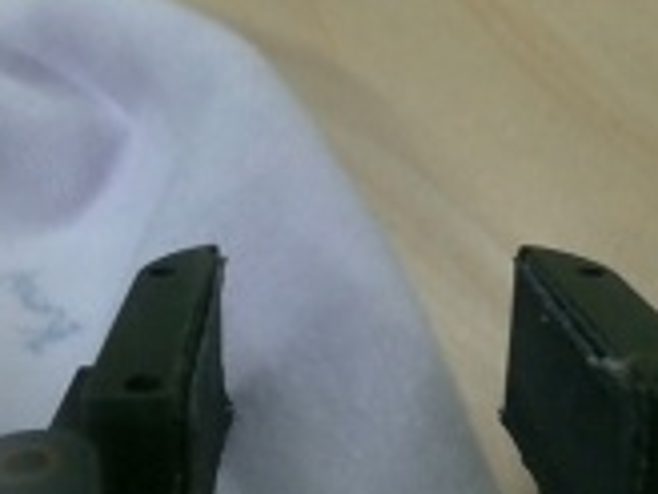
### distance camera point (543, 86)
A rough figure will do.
The depth is 0.16m.

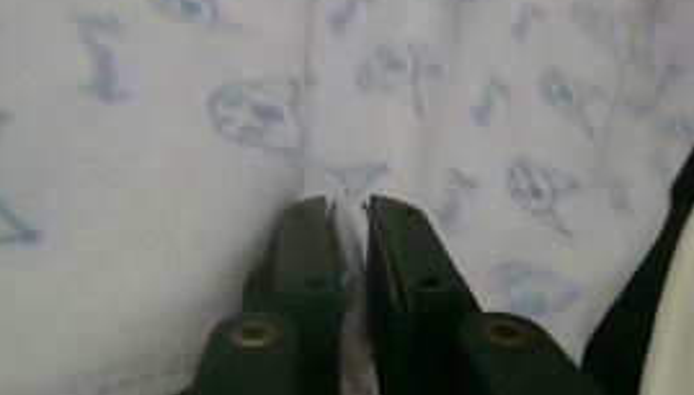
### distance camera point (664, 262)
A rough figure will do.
The depth is 0.28m.

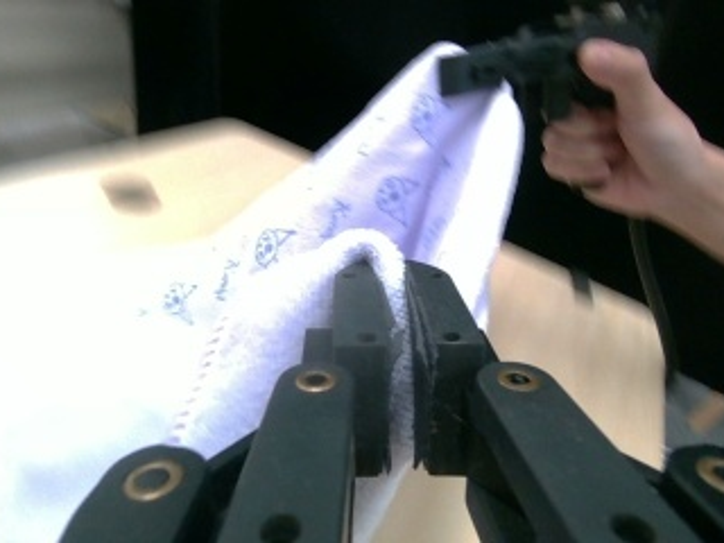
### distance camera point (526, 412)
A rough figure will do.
The depth is 0.06m.

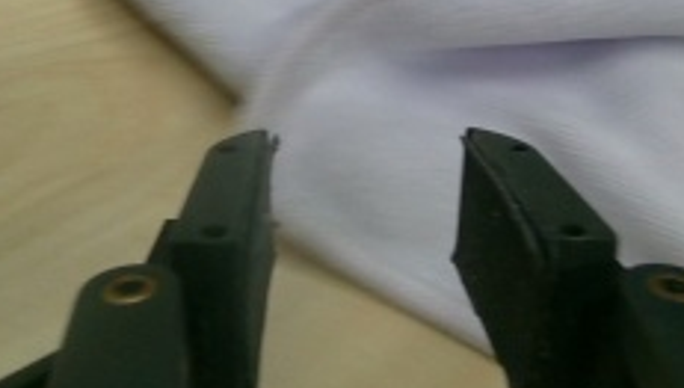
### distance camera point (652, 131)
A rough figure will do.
The depth is 0.20m.

